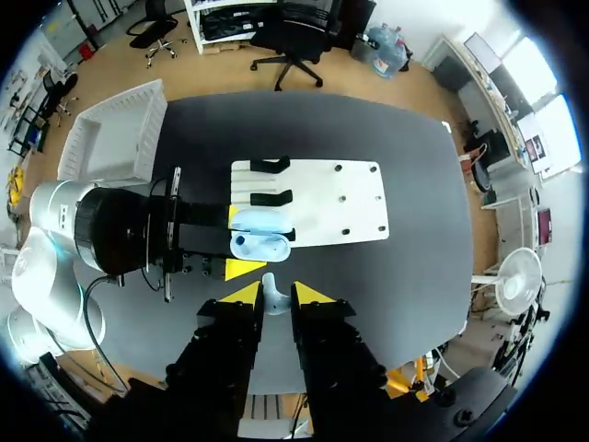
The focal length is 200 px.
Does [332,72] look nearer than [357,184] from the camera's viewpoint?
No

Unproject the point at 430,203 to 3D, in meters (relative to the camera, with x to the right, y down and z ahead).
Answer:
(0.357, -0.028, 0.377)

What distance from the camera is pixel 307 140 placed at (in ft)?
1.219

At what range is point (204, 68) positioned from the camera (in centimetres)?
125.5

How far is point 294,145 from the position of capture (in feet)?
1.205

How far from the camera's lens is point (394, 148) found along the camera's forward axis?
1.276 ft

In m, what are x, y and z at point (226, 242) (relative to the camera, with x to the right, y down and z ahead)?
(-0.098, 0.049, 0.326)

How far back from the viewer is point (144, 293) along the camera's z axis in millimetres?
291

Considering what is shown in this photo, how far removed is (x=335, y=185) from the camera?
13.90 inches

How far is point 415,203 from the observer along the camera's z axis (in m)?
0.371

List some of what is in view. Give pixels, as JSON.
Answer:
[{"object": "small pale earbud", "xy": [270, 297]}]

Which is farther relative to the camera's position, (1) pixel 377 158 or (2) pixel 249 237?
(1) pixel 377 158

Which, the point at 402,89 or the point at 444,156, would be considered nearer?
the point at 444,156

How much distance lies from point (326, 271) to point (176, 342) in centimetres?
33.1

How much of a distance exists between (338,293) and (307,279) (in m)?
0.065

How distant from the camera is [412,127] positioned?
411 mm

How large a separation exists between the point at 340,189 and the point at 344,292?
0.193 meters

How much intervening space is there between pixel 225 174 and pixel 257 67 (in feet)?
4.822
